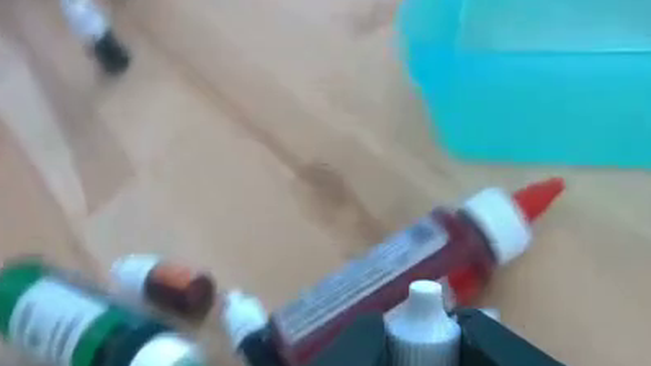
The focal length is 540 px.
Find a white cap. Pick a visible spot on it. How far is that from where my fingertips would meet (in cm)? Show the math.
Where the fingertips would meet: at (432, 339), depth ≈ 10.9 cm
White cap: at (493, 209), depth ≈ 19.2 cm
Ahead = object depth - fingertip depth = 19.2 - 10.9 = 8.3 cm
Right of the fingertips ≈ 3.0 cm
Down from the fingertips ≈ -3.2 cm
Distance = √(ahead² + right² + down²) = √(8.3² + 3.0² + (-3.2)²) = 9.4 cm
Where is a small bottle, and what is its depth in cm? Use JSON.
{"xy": [115, 350], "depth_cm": 18.8}
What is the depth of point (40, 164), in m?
0.296
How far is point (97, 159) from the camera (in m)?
0.289
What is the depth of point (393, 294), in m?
0.178
